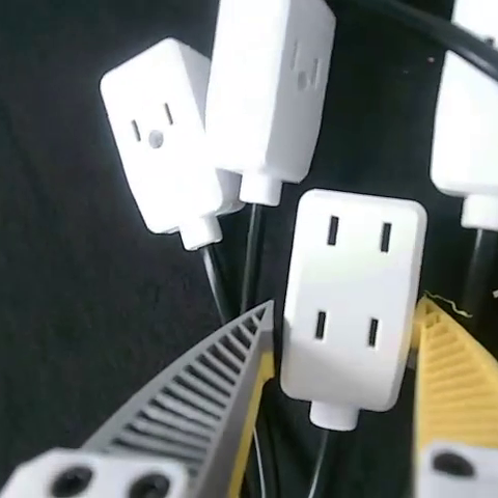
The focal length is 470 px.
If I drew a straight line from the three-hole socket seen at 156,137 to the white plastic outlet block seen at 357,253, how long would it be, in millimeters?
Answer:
71 millimeters
